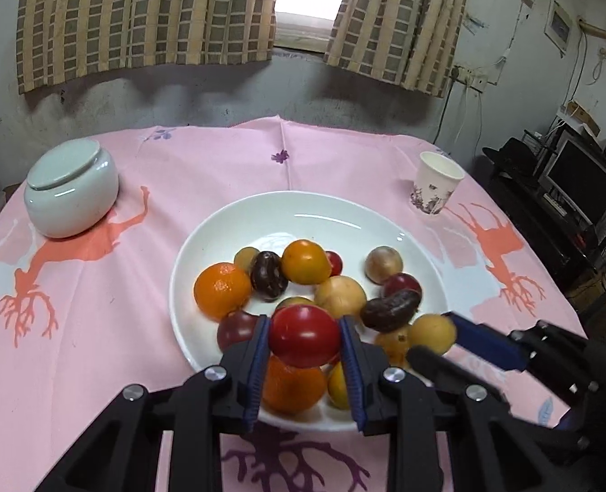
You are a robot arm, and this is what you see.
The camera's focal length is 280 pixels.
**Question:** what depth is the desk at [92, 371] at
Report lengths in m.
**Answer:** Approx. 0.159 m

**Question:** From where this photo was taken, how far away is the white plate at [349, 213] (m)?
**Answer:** Approx. 0.321 m

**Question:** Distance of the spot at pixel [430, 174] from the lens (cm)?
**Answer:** Approx. 34.1 cm

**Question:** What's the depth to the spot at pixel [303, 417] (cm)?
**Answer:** Approx. 15.6 cm

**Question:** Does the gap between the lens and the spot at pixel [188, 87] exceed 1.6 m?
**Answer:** No

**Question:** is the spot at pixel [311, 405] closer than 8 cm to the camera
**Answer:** No

